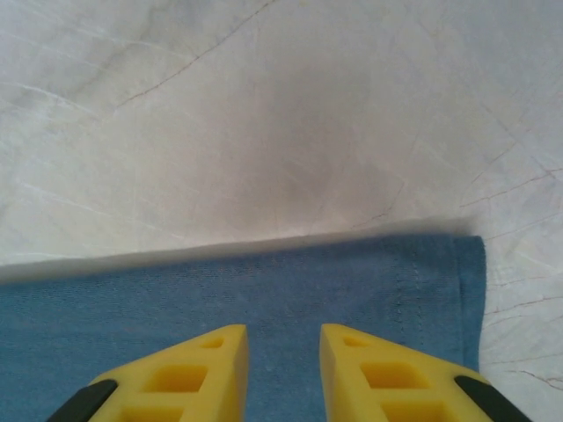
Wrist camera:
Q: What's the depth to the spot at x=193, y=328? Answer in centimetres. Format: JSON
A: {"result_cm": 13.3}
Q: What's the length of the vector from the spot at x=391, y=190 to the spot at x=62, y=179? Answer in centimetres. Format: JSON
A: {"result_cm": 11.3}
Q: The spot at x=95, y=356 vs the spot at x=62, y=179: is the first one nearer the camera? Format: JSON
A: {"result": false}
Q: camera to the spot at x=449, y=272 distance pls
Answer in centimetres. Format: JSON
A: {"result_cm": 11.3}
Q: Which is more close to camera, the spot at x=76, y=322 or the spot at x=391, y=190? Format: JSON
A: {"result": "spot at x=391, y=190"}
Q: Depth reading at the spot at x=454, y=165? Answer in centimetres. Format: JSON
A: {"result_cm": 10.5}
